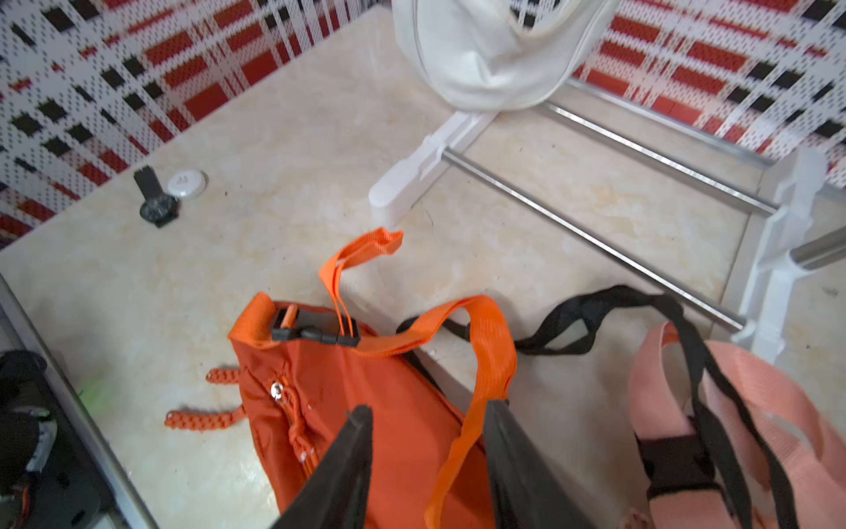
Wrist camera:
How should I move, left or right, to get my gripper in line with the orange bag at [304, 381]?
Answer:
Left
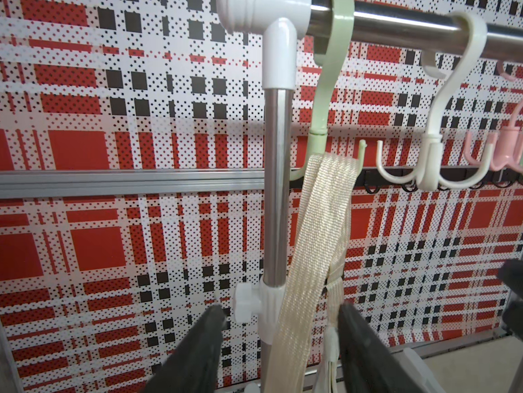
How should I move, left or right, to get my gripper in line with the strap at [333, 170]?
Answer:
Right
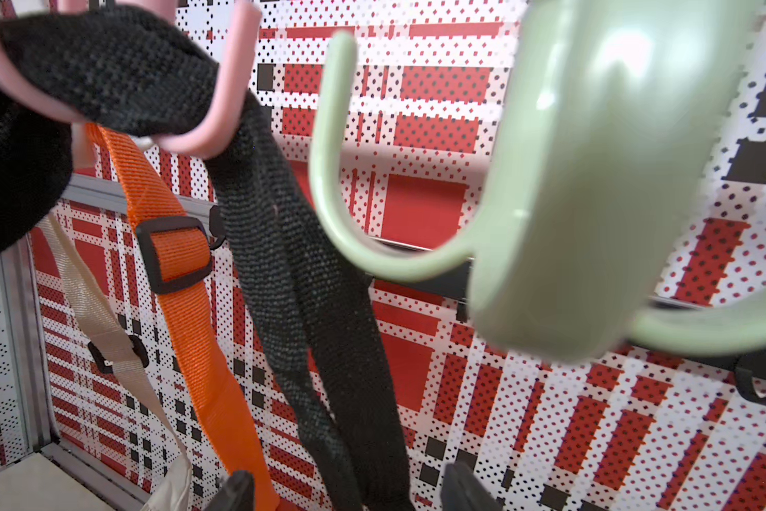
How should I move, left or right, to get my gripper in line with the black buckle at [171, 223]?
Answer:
Left
